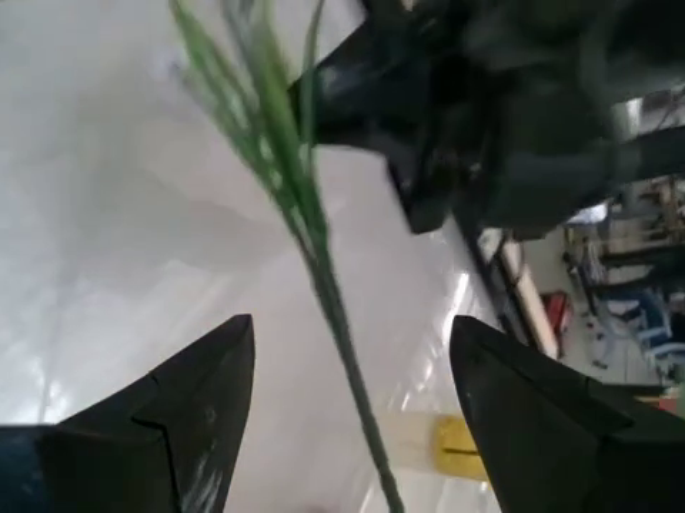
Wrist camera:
<question>Taking depth into account, what's the distance between the spot at pixel <100, 34> and the spot at pixel <189, 93>? Answer in centimetres. Answer in JSON.</question>
<answer>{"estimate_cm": 6.2}</answer>
<question>Is the spot at pixel <100, 34> or the spot at pixel <263, 305> the nearer one? Answer in JSON.</question>
<answer>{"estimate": "spot at pixel <100, 34>"}</answer>
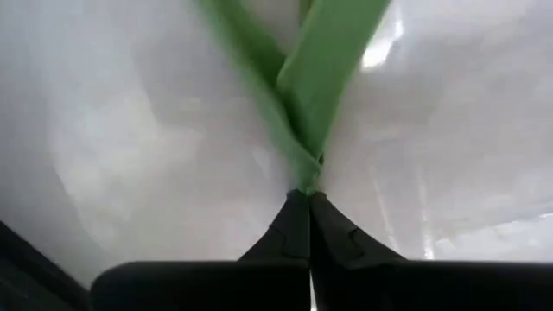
<question>Taking depth into account, what's the distance between the spot at pixel <309, 67> and the leaf at <333, 53>? Answer in centimetres. Answer in JSON.</question>
<answer>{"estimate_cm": 0.8}</answer>
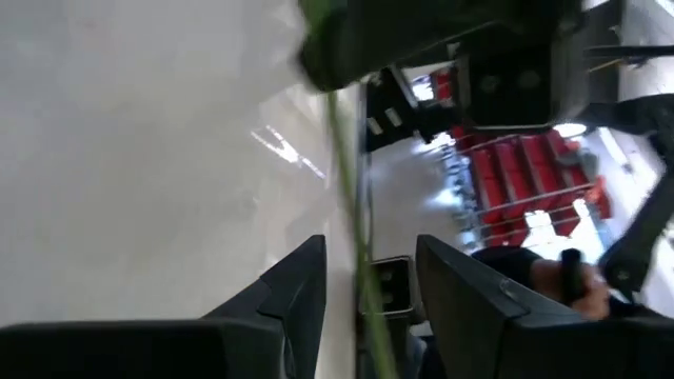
<question>Taking depth into account, what's the distance between the spot at pixel <292, 342> and the spot at pixel <229, 81>? Answer in centimetres. Answer in JSON.</question>
<answer>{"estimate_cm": 19.6}</answer>
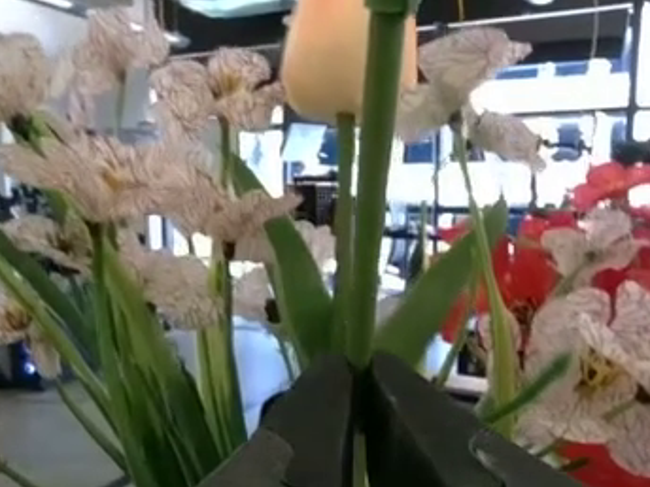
<question>Taking depth into account, what's the distance between the spot at pixel <386, 448> and the spot at pixel <44, 0>? Answer in centimetres. Answer in JSON.</question>
<answer>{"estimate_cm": 496.8}</answer>
